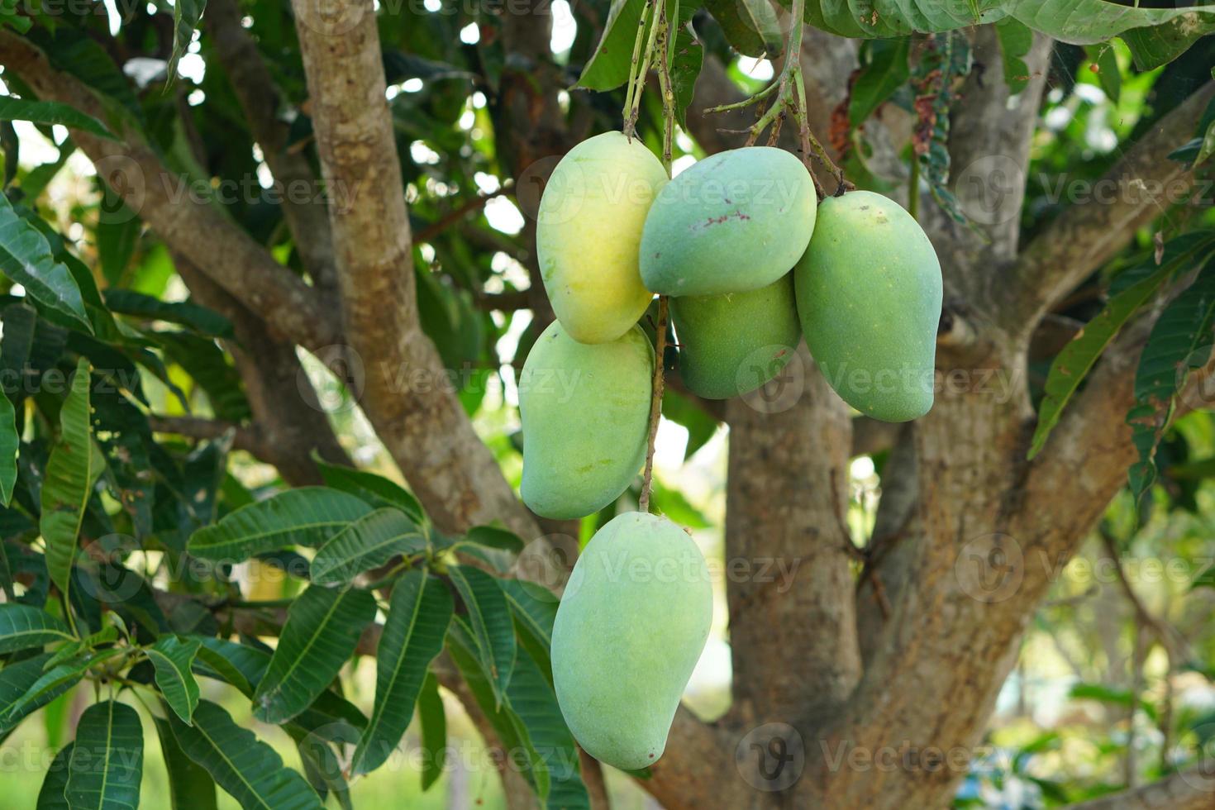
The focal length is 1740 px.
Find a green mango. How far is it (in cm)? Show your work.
Pixel: (631, 636)
Edge pixels: (609, 763), (653, 515)
Apparent size = sqrt((653 - 609)^2 + (763 - 515)^2) = 252 px
Physical size ≈ 11.7 cm
Distance = focal length * physical size / apparent size = 1740 * 11.7 / 252 = 80.8 cm
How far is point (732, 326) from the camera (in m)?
0.834
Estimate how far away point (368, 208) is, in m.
1.273
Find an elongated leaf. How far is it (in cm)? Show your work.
Pixel: (69, 481)
Edge pixels: (64, 595), (85, 359)
Apparent size = sqrt((85 - 64)^2 + (595 - 359)^2) = 237 px
Physical size ≈ 15.2 cm
Distance = focal length * physical size / apparent size = 1740 * 15.2 / 237 = 111.6 cm
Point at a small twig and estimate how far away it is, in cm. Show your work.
Pixel: (654, 405)
Edge pixels: (644, 512), (664, 295)
Apparent size = sqrt((664 - 644)^2 + (512 - 295)^2) = 218 px
Physical size ≈ 10.5 cm
Distance = focal length * physical size / apparent size = 1740 * 10.5 / 218 = 83.8 cm
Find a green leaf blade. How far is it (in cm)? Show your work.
Pixel: (402, 662)
Edge pixels: (369, 771), (429, 577)
Apparent size = sqrt((429 - 369)^2 + (771 - 577)^2) = 203 px
Physical size ≈ 13.4 cm
Distance = focal length * physical size / apparent size = 1740 * 13.4 / 203 = 114.9 cm
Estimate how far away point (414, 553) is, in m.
1.225
